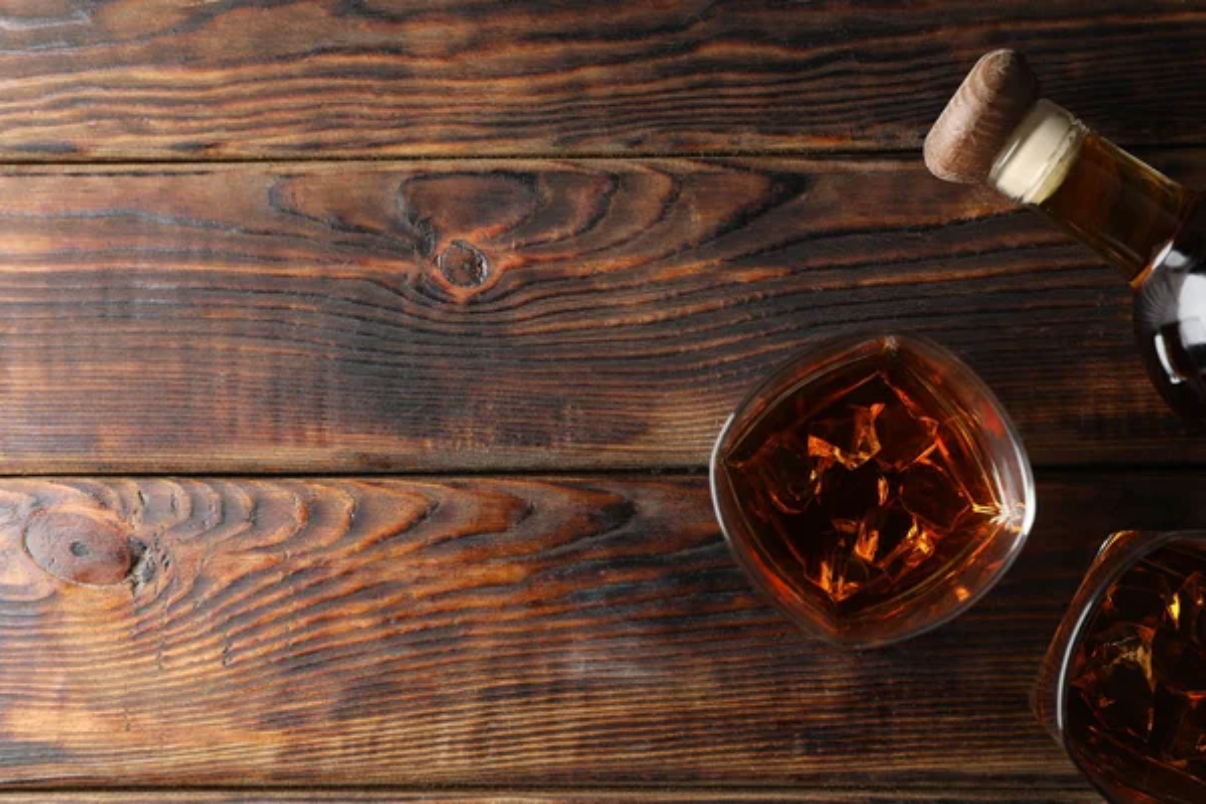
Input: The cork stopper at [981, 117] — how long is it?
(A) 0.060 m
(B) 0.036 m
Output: B
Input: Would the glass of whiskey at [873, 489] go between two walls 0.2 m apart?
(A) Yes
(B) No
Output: A
